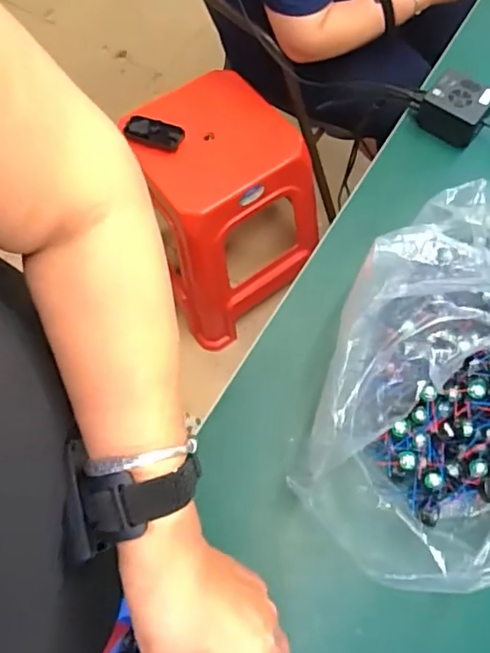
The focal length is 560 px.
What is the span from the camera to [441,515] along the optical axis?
1.646 feet

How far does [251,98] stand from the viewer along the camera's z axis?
1.12 meters

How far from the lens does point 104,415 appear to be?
31.0 centimetres

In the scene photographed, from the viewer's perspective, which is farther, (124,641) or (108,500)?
(124,641)

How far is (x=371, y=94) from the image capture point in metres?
0.77

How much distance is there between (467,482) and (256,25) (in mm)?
876

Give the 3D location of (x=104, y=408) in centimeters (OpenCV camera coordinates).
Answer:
(-7.3, 4.1, 31.0)

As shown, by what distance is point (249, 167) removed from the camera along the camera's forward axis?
1.05 m

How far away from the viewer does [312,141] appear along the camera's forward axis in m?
1.20

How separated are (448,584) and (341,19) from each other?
89.8 cm

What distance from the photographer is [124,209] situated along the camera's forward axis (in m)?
0.28

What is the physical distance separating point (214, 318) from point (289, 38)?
632 mm

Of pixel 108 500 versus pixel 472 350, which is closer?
pixel 108 500

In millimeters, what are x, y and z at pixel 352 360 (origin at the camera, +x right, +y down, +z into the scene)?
(106, 29, 529)

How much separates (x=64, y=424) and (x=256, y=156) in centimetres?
83.4

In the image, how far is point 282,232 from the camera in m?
1.47

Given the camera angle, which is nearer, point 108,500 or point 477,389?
point 108,500

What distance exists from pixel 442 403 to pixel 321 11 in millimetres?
726

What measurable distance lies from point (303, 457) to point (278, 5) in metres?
0.76

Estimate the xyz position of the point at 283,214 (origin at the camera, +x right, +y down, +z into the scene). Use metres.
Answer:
(0.111, -0.312, 1.483)

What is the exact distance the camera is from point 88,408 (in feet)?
1.03
